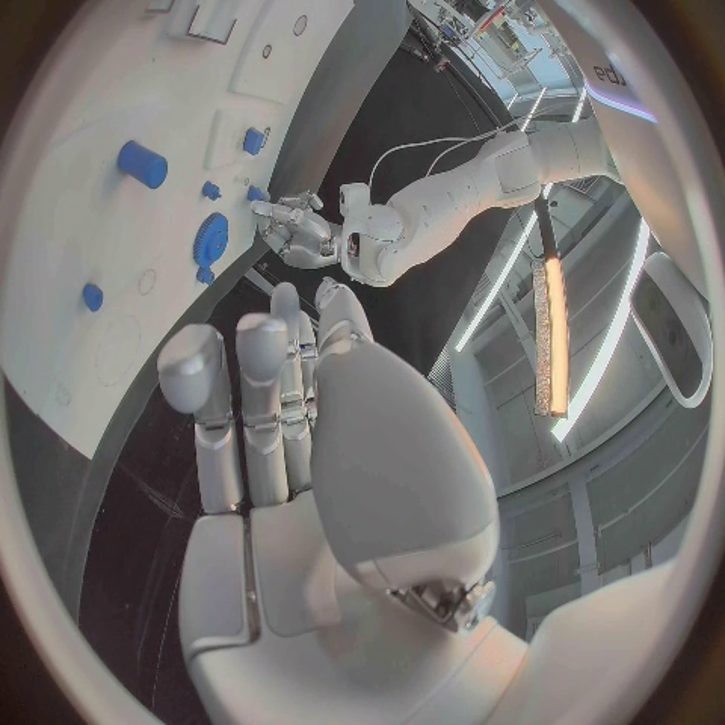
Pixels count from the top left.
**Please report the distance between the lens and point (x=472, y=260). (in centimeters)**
The camera sees point (x=472, y=260) at a depth of 116.5 cm.

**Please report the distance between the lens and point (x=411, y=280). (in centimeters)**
The camera sees point (x=411, y=280) at a depth of 117.3 cm.

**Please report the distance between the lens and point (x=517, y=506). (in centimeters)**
The camera sees point (x=517, y=506) at a depth of 127.5 cm.

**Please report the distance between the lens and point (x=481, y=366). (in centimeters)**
The camera sees point (x=481, y=366) at a depth of 288.4 cm.

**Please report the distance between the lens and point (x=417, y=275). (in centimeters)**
The camera sees point (x=417, y=275) at a depth of 116.7 cm.

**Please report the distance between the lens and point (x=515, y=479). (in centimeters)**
The camera sees point (x=515, y=479) at a depth of 216.1 cm.

